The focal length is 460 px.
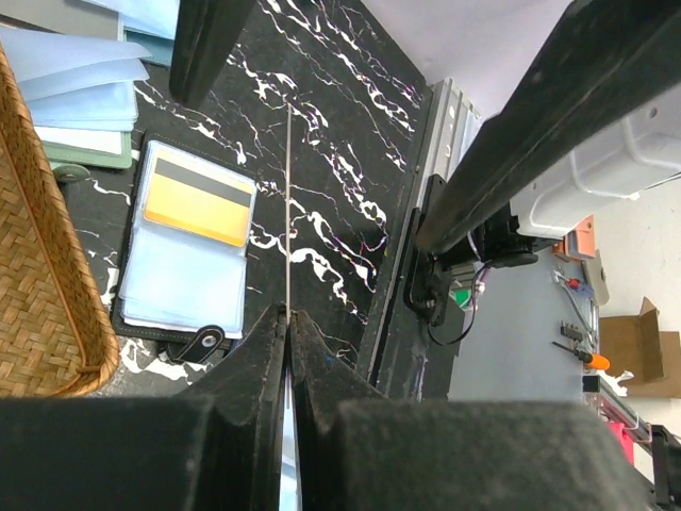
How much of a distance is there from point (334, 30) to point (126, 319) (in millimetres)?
426

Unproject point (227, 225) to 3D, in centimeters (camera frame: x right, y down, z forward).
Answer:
(-9.2, -2.5, 36.7)

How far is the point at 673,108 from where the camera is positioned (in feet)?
1.080

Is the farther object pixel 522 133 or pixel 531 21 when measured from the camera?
pixel 531 21

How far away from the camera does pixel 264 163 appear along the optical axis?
1.404 feet

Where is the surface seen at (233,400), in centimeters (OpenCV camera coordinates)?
(-1.7, 2.3, 7.2)

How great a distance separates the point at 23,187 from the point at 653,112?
1.399 ft

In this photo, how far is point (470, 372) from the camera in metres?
0.602

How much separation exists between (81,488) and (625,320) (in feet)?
8.812

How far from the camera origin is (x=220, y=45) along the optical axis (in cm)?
10.3

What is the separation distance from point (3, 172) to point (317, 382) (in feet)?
0.929

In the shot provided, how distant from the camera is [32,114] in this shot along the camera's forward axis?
0.918ft

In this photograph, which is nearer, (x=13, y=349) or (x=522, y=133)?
(x=522, y=133)

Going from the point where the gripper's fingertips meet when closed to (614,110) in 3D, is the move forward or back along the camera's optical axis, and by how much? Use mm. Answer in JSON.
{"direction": "back", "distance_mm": 59}

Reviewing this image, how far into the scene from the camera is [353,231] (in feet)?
1.633

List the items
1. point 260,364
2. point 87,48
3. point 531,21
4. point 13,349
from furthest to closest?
point 531,21
point 87,48
point 13,349
point 260,364

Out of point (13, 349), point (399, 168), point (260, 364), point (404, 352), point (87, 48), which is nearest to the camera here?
point (260, 364)

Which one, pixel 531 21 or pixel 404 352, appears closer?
pixel 404 352

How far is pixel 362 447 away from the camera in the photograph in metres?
0.031

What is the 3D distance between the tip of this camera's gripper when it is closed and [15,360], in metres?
0.205

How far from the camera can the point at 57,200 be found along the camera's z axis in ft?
0.755

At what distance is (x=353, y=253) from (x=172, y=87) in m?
0.393

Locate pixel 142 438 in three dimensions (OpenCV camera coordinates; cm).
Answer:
(-1.4, 1.3, 3.0)

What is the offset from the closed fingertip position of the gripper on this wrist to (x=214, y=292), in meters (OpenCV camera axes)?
(-0.080, 0.009, 0.201)

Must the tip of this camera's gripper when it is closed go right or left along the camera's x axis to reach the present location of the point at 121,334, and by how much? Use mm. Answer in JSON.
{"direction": "left", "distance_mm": 132}

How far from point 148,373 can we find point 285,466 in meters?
0.245

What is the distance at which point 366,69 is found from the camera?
582 millimetres
